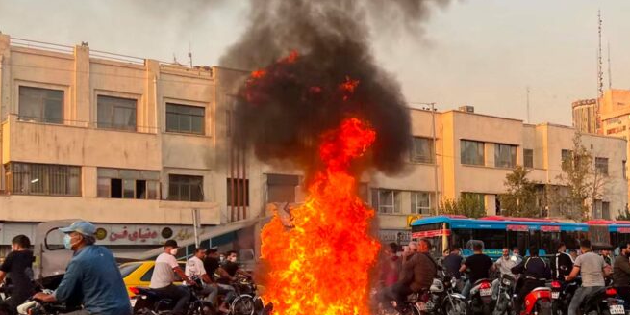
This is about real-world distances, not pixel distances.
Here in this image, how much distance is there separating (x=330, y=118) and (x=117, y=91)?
25363mm

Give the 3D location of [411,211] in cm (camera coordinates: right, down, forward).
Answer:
(564, 316, 4494)

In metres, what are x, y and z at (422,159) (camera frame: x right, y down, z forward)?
(6.39, 0.11, 45.41)

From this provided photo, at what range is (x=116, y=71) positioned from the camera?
114 feet

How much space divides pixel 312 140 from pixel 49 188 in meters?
23.8

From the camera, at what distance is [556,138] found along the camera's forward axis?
51.8m

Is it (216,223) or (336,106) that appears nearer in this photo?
(336,106)

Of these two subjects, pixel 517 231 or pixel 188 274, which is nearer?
pixel 188 274

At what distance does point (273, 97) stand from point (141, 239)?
917 inches

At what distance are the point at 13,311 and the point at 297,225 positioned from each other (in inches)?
188

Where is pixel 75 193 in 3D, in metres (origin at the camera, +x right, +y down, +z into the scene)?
(-10.20, 1.52, 32.85)

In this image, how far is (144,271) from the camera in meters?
15.3

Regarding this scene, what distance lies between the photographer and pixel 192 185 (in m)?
36.5

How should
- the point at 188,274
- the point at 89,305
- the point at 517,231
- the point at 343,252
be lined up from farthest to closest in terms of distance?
the point at 517,231
the point at 188,274
the point at 343,252
the point at 89,305

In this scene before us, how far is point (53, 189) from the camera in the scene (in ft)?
106

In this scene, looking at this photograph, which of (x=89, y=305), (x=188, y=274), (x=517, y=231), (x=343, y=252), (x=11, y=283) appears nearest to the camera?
(x=89, y=305)

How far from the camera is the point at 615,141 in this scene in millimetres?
56691

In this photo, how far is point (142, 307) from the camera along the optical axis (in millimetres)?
12759

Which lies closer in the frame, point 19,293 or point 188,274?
point 19,293

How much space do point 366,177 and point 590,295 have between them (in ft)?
12.9

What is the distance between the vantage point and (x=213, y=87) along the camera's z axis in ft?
115

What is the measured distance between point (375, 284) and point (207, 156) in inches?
902

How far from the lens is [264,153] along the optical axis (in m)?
12.8
